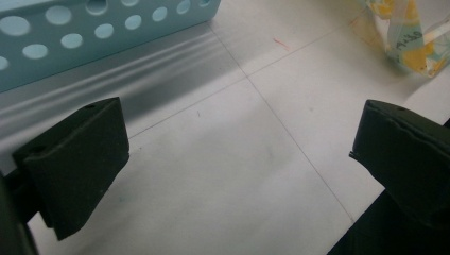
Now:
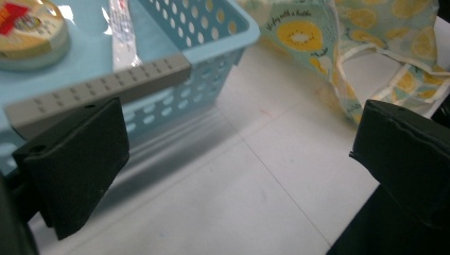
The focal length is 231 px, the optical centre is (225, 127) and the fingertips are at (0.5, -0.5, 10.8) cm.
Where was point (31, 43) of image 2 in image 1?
out of view
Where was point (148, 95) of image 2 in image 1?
out of view
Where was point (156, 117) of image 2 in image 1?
[116, 28]
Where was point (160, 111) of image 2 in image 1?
[123, 18]
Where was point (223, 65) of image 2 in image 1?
out of view
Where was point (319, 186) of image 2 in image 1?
[346, 145]
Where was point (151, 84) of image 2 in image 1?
out of view
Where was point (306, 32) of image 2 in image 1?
out of view
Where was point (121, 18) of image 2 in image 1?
out of view
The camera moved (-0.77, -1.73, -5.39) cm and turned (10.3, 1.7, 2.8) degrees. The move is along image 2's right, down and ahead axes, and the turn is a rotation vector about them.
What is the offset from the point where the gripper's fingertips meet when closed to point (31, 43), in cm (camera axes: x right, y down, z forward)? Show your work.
In image 1: out of view, so can't triangulate
Depth ≈ 17.5 cm
Right of the camera = (x − centre x) × depth / focal length = (31 − 225) × 17.5 / 231 = -14.7 cm
Down from the camera = (y − centre y) × depth / focal length = (43 − 127) × 17.5 / 231 = -6.4 cm
From the fingertips = (right, down, depth) − fingertips = (-14.7, -6.4, 17.5) − (0.5, -0.5, 10.8) = (-15.2, -5.9, 6.7) cm
Would closing now pinch that exact spot? no
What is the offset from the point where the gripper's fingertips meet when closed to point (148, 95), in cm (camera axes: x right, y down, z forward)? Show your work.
In image 1: out of view, so can't triangulate
Depth ≈ 12.3 cm
Right of the camera = (x − centre x) × depth / focal length = (148 − 225) × 12.3 / 231 = -4.1 cm
Down from the camera = (y − centre y) × depth / focal length = (95 − 127) × 12.3 / 231 = -1.7 cm
From the fingertips = (right, down, depth) − fingertips = (-4.1, -1.7, 12.3) − (0.5, -0.5, 10.8) = (-4.6, -1.2, 1.5) cm
Would closing now pinch that exact spot? no
